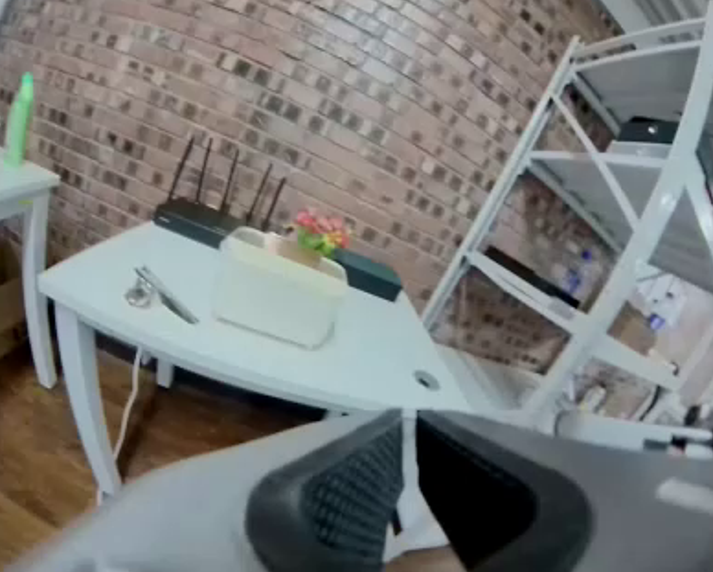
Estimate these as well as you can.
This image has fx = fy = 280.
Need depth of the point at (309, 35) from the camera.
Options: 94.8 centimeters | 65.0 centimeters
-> 65.0 centimeters
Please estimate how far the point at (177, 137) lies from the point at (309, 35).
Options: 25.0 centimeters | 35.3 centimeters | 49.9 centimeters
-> 49.9 centimeters
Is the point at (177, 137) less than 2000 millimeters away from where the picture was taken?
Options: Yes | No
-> Yes
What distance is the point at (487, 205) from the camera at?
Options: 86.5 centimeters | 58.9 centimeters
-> 86.5 centimeters
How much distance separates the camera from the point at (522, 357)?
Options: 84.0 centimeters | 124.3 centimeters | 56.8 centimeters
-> 124.3 centimeters
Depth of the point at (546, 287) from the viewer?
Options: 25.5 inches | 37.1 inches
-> 25.5 inches
